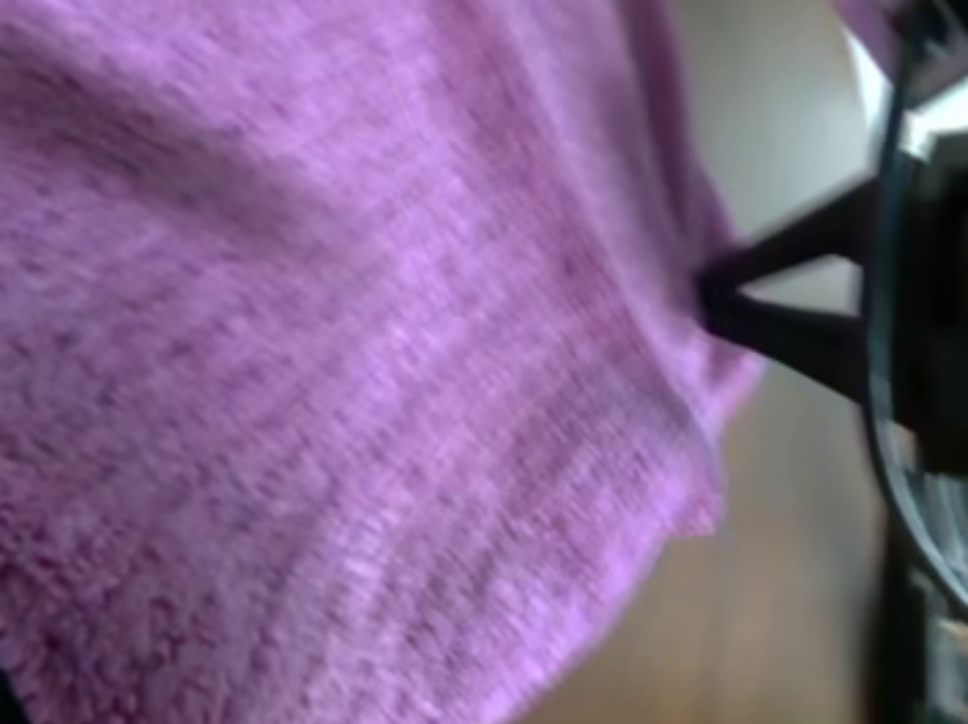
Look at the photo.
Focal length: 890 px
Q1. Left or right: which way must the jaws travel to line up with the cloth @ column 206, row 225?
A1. Left

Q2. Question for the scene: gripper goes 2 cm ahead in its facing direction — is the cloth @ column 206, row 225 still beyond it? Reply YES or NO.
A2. YES

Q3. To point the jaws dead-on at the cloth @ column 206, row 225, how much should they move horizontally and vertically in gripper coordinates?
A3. 4.6 cm to the left, 2.8 cm up

